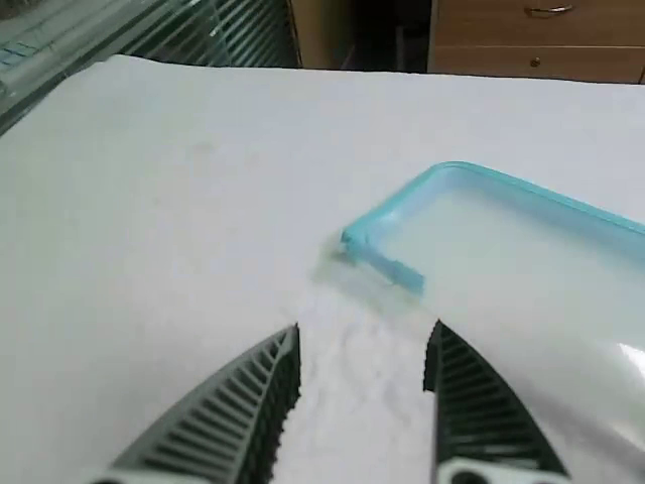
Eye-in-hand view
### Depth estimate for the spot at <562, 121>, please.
373 mm

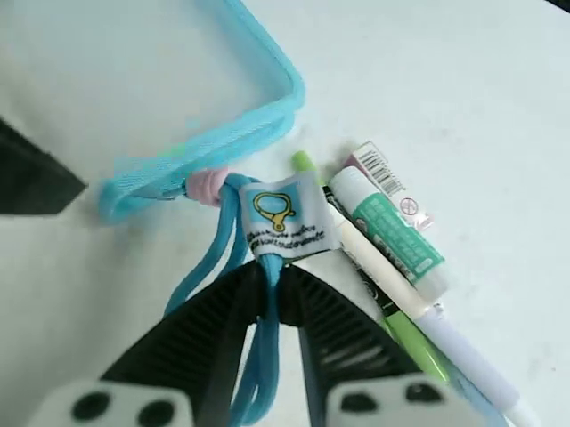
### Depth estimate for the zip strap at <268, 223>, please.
140 mm

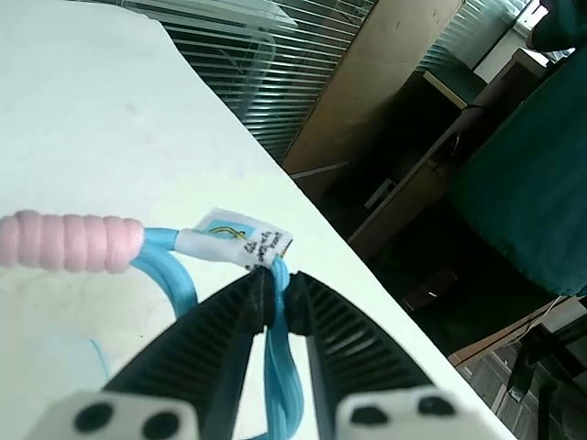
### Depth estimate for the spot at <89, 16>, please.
563 mm

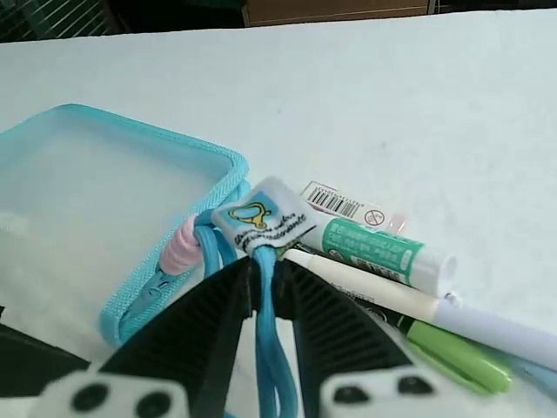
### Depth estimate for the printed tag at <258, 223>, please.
146 mm

